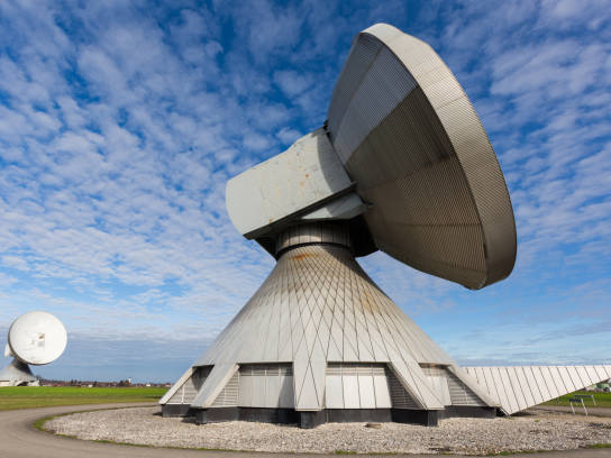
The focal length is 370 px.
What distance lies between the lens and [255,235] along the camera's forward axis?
82.4 feet

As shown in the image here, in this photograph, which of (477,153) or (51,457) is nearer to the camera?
(51,457)

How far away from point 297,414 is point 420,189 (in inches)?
453

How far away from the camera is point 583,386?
1989 centimetres

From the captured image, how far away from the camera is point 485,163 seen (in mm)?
13773

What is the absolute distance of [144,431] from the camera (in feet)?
50.7

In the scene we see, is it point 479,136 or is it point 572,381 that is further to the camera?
point 572,381

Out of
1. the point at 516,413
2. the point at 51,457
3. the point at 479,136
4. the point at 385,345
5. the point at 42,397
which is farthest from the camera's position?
the point at 42,397

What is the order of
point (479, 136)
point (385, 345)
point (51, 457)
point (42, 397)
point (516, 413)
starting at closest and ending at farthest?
1. point (51, 457)
2. point (479, 136)
3. point (385, 345)
4. point (516, 413)
5. point (42, 397)

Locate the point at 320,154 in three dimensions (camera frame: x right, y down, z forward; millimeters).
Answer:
(993, -4780, 23869)

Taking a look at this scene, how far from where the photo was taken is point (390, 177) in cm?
1867

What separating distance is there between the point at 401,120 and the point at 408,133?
0.58m

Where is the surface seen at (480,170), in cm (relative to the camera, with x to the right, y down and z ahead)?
(660, -223, 1390)

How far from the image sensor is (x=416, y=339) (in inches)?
797

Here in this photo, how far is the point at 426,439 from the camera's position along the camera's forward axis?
12.9 m

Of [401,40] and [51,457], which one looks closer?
[51,457]

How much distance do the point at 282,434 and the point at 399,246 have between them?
528 inches

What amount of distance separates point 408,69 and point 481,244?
8.01 m

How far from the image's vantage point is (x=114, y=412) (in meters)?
24.5

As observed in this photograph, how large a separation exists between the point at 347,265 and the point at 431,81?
1383cm

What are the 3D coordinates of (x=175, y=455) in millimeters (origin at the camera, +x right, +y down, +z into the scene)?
(-3661, 6405, 10715)

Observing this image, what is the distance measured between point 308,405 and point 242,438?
3.04 metres

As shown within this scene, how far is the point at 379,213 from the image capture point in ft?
74.2
